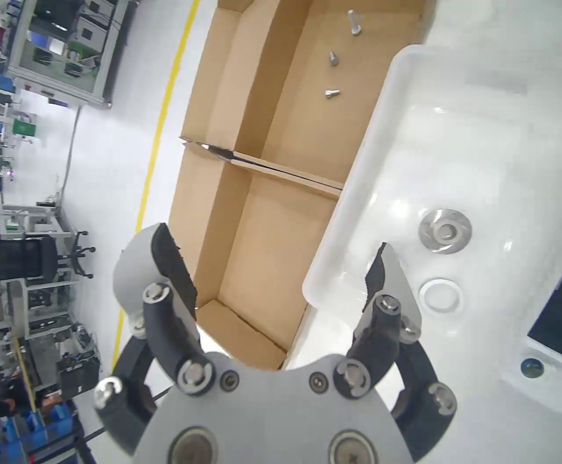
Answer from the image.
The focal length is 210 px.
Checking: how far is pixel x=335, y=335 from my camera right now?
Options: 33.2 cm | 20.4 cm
33.2 cm
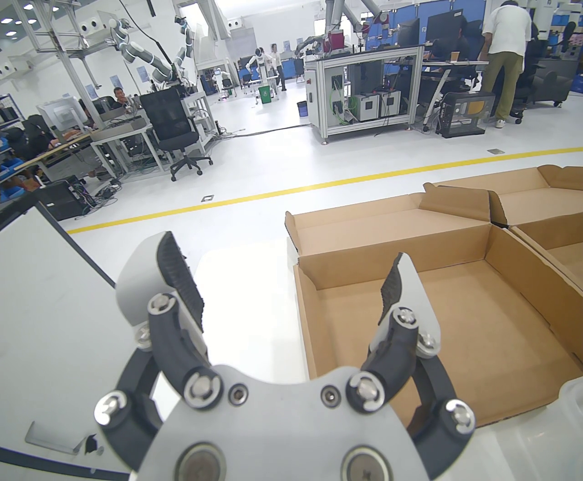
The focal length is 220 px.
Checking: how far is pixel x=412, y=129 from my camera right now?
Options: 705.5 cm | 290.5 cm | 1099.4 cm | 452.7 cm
290.5 cm
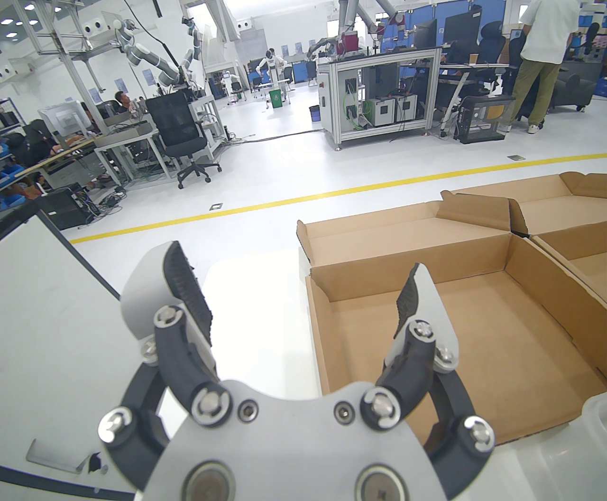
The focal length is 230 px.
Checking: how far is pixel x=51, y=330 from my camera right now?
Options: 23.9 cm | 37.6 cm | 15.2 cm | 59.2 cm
37.6 cm
